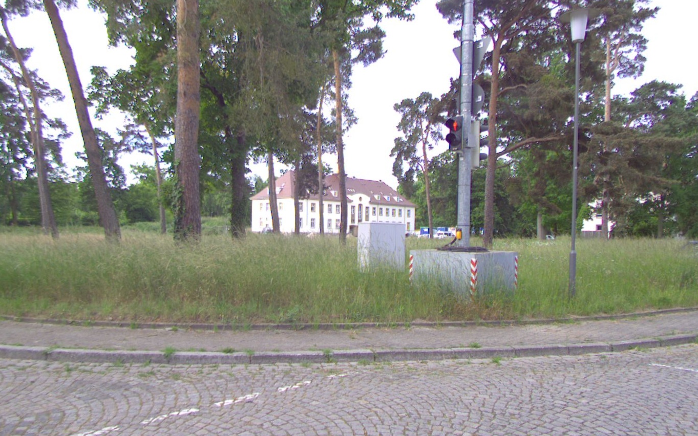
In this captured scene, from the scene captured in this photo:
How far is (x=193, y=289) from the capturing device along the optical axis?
7874mm

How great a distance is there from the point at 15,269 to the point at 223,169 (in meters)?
11.2

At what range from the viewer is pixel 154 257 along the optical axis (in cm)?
932

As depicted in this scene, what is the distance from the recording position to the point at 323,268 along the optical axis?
900 cm

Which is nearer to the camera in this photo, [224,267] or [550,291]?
[224,267]

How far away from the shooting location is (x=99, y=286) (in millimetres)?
7872

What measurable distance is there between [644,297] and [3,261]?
39.0ft

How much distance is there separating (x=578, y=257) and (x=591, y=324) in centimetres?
334

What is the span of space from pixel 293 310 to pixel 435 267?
2838 mm

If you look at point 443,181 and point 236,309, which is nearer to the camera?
point 236,309

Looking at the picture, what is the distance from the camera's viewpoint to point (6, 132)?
4191 centimetres

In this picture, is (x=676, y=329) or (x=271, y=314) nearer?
(x=271, y=314)

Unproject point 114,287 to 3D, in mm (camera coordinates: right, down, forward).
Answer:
(-3801, 1088, 7877)

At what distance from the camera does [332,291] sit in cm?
832

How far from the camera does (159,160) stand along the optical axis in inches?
704

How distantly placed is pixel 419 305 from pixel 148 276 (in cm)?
447

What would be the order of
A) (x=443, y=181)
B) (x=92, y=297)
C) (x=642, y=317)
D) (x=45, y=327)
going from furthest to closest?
(x=443, y=181) → (x=642, y=317) → (x=92, y=297) → (x=45, y=327)

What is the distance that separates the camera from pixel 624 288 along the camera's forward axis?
10.5m

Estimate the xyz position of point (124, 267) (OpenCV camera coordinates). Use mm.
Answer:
(-3752, 797, 8123)

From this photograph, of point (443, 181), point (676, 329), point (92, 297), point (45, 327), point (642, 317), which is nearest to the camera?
point (45, 327)

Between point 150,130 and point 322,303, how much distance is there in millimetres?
15342

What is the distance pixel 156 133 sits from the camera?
2024cm

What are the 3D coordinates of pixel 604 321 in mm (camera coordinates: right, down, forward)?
(4307, 1703, 9124)
